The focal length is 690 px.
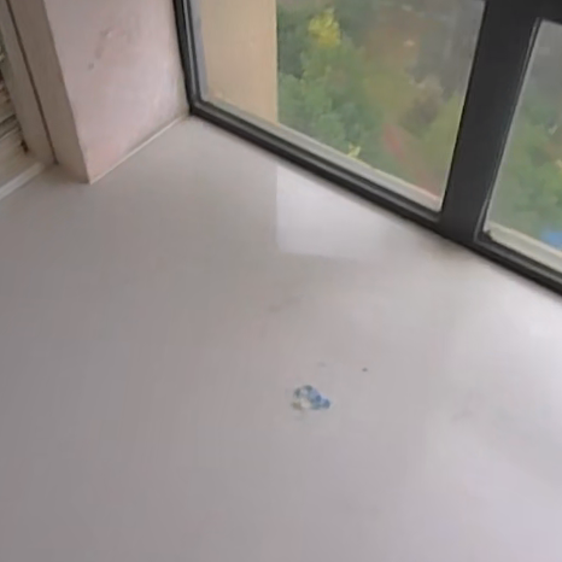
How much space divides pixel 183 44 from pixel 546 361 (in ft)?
2.582

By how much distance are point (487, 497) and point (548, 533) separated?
0.231 ft

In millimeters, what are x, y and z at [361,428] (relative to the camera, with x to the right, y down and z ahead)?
(100, 178, 903)

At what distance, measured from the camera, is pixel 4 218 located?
1133mm

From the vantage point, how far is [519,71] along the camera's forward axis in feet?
2.652

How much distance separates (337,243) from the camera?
1.169 meters

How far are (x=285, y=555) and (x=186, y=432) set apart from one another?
18.5cm

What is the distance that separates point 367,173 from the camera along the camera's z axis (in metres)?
1.187

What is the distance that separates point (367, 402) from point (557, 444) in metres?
0.233

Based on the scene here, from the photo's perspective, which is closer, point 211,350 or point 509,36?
point 509,36

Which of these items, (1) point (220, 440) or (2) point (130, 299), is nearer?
(1) point (220, 440)

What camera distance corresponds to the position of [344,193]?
45.89 inches

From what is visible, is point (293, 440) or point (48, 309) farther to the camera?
point (48, 309)

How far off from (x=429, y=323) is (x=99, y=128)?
625 millimetres

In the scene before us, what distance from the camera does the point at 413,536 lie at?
84.8cm

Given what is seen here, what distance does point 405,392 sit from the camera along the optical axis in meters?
0.926

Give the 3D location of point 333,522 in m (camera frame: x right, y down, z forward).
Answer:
(0.061, 0.277, 0.867)

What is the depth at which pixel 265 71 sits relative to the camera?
1.476 metres

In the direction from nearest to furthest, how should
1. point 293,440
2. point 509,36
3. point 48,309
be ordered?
point 509,36 < point 293,440 < point 48,309

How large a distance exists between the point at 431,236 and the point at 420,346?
0.227m

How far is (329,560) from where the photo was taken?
853 mm

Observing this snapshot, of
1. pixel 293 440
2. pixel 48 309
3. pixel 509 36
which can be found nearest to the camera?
pixel 509 36

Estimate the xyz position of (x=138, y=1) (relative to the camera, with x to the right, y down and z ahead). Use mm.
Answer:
(-233, -456, 1053)
